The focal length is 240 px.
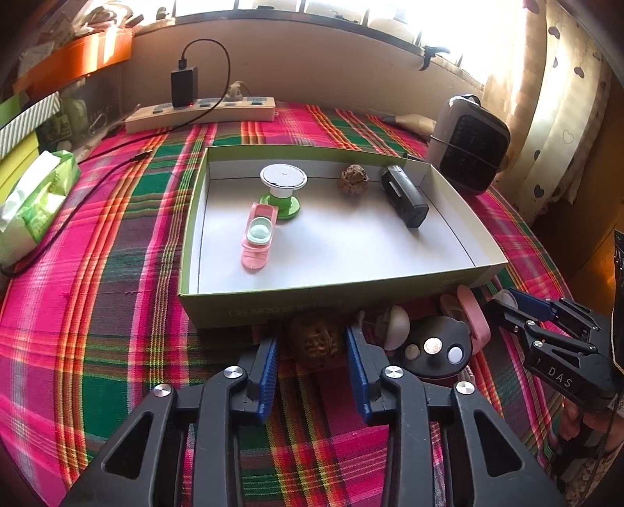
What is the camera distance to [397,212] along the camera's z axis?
21.7cm

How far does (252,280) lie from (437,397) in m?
0.117

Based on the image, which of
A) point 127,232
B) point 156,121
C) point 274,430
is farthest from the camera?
point 156,121

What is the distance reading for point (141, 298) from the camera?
0.398ft

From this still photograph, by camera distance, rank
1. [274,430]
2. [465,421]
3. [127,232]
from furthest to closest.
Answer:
[127,232] > [274,430] > [465,421]

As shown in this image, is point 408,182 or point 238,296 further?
point 408,182

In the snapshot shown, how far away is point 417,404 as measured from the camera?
0.061 metres

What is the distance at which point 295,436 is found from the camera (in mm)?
95

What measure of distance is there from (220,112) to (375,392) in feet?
1.263

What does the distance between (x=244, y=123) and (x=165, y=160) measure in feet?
0.459

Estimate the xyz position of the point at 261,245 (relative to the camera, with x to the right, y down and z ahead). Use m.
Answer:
(-0.029, -0.011, 0.135)

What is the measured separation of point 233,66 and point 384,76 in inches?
13.20

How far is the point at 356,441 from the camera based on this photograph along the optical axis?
97 mm

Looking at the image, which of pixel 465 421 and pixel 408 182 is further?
pixel 408 182

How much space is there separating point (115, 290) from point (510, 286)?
1.154 feet

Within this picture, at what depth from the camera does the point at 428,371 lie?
0.110 m

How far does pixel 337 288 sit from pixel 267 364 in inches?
1.89

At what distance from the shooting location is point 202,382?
0.102 meters

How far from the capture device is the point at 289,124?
0.329 m

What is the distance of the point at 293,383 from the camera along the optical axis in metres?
0.112

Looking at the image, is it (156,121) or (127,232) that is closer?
(127,232)

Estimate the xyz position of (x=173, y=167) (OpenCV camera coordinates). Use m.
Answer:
(-0.147, -0.104, 0.209)

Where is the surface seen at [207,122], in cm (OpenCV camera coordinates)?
(-16.0, -21.9, 29.6)
